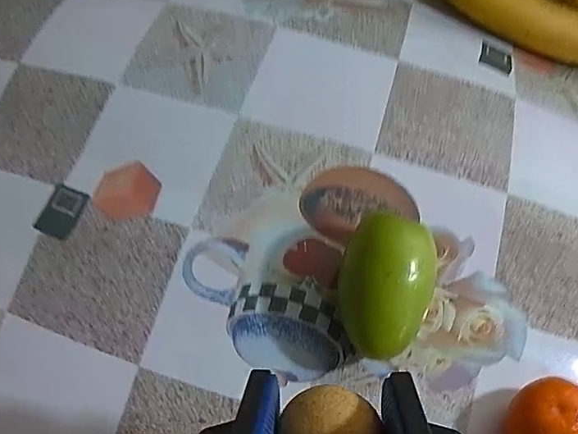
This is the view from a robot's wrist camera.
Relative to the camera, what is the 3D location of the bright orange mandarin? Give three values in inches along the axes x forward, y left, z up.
[6.5, -3.3, -2.5]
